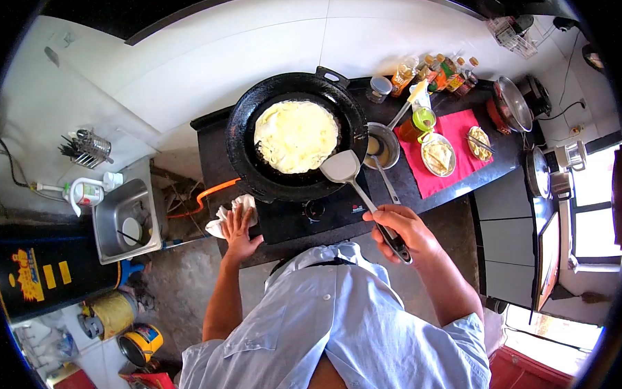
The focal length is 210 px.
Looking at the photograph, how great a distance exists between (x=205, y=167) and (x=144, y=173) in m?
0.31

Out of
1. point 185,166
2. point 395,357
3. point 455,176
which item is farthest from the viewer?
point 185,166

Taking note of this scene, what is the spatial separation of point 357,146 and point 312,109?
0.546 ft

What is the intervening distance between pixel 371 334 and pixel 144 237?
105.5cm

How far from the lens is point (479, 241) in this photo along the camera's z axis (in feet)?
4.71

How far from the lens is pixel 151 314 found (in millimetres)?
1161

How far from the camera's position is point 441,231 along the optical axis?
1530 millimetres

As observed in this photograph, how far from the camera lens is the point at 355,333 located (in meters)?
0.22

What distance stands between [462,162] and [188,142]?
119.5cm

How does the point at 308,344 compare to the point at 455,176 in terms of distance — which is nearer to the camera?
the point at 308,344

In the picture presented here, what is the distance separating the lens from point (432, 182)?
71.0cm

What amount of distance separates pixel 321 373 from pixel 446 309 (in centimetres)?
28.2

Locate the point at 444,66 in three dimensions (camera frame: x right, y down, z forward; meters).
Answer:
(0.512, -0.489, 0.580)

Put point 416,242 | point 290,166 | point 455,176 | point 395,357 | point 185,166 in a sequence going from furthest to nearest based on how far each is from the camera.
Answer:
1. point 185,166
2. point 455,176
3. point 290,166
4. point 416,242
5. point 395,357

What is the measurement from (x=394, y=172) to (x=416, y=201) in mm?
133

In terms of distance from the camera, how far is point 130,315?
3.145 ft

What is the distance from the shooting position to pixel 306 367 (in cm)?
17.2

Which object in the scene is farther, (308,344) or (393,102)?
(393,102)

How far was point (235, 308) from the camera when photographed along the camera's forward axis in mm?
446

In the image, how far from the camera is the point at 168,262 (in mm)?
1296

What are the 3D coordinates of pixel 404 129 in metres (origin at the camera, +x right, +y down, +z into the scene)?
(0.348, -0.240, 0.708)

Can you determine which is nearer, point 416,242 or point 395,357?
point 395,357

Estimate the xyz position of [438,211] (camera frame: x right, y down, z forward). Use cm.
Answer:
(106.7, 14.2, 154.2)
